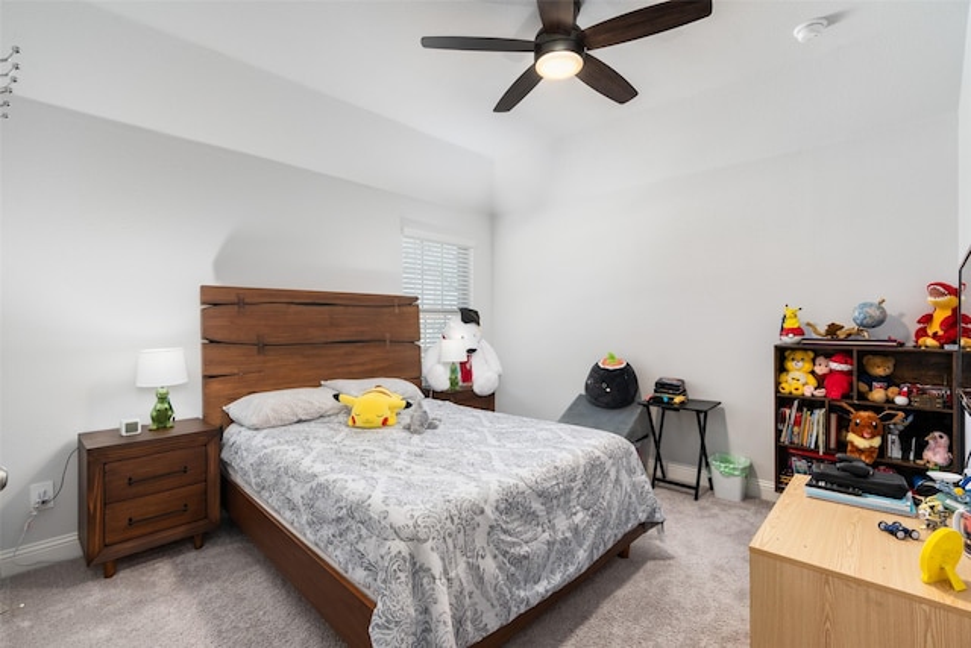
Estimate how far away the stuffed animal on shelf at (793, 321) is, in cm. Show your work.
Edges: (790, 305), (790, 343)
Real span ~ 24.5 cm
Span in the image = 343 - 305 = 38 px
Focal length ~ 470 px
Depth = focal length * real span / span in the image = 470 * 24.5 / 38 = 303.0 cm
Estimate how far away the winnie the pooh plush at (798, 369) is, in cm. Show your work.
Edges: (797, 349), (797, 395)
Real span ~ 30.2 cm
Span in the image = 395 - 349 = 46 px
Depth = focal length * real span / span in the image = 470 * 30.2 / 46 = 308.6 cm
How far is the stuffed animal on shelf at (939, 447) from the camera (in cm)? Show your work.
Edges: (937, 430), (937, 467)
Real span ~ 20.2 cm
Span in the image = 467 - 430 = 37 px
Depth = focal length * real span / span in the image = 470 * 20.2 / 37 = 256.6 cm
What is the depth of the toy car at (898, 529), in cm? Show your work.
Edges: (879, 521), (918, 540)
Real span ~ 12.6 cm
Span in the image = sqrt((918 - 879)**2 + (540 - 521)**2) = 43 px
Depth = focal length * real span / span in the image = 470 * 12.6 / 43 = 137.7 cm
